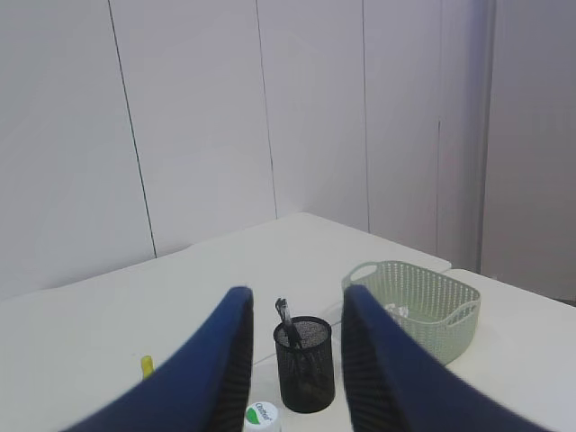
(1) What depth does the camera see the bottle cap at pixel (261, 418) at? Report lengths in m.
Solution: approx. 0.372 m
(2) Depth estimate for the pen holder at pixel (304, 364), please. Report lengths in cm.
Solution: approx. 59.7 cm
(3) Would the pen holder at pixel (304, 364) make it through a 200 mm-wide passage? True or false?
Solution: true
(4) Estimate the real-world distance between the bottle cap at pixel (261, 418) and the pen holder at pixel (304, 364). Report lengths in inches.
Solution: approx. 9.2 in
